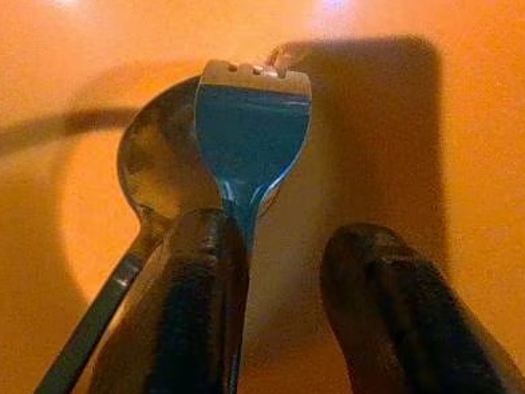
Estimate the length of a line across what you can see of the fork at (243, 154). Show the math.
Physical size: about 2.3 cm
Edges: (196, 148), (294, 162)
Apparent size = sqrt((294 - 196)^2 + (162 - 148)^2) = 99 px
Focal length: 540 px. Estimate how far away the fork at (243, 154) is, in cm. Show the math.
Distance = focal length * physical size / apparent size = 540 * 2.3 / 99 = 12.5 cm
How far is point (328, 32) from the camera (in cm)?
13.9
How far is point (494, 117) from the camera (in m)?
0.120
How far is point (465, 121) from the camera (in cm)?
12.3
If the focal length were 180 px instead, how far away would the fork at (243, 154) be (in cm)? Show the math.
Distance = focal length * physical size / apparent size = 180 * 2.3 / 99 = 4.2 cm
